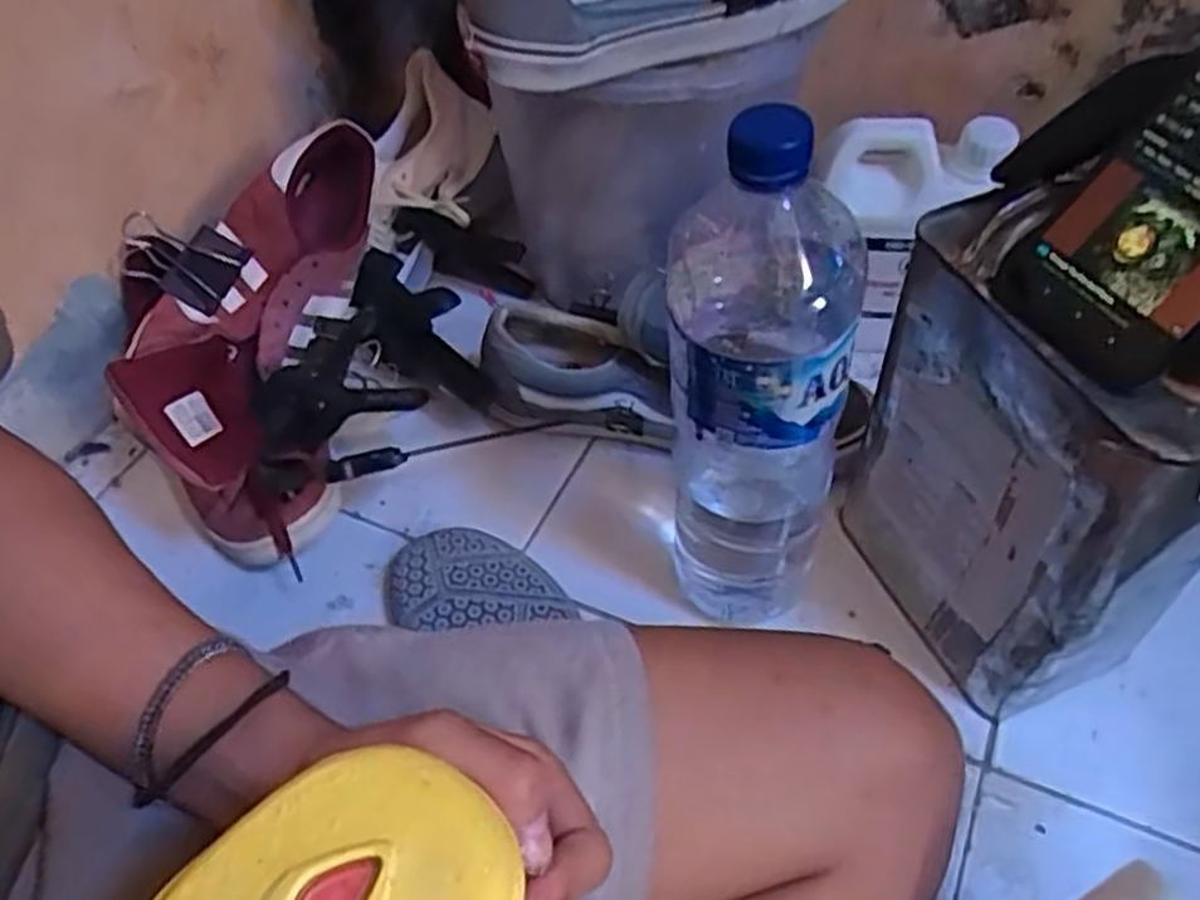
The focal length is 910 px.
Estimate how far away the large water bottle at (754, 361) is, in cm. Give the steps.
Edges: (763, 103), (763, 619)
True size across the view ~ 25.6 cm
Size in pixels = 619 - 103 = 516 px
Depth = focal length * true size / size in pixels = 910 * 25.6 / 516 = 45.1 cm
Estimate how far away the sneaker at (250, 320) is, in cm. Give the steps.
Edges: (353, 123), (158, 454)
True size across the view ~ 24.6 cm
Size in pixels = sqrt((353 - 158)**2 + (454 - 123)**2) = 384 px
Depth = focal length * true size / size in pixels = 910 * 24.6 / 384 = 58.3 cm
